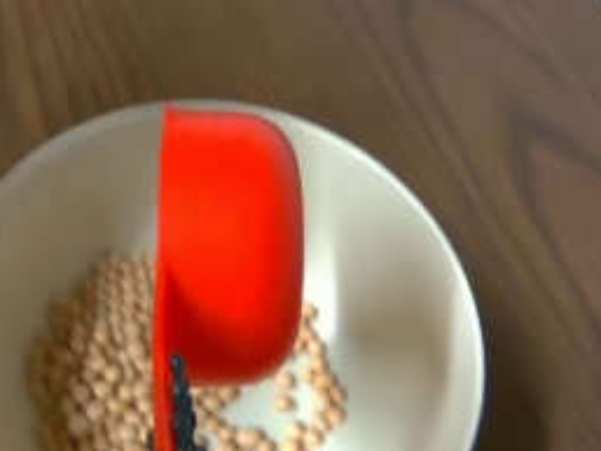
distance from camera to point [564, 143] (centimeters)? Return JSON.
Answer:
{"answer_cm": 43.0}
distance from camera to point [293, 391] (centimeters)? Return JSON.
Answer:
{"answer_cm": 28.9}
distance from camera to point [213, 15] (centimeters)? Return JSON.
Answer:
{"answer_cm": 43.5}
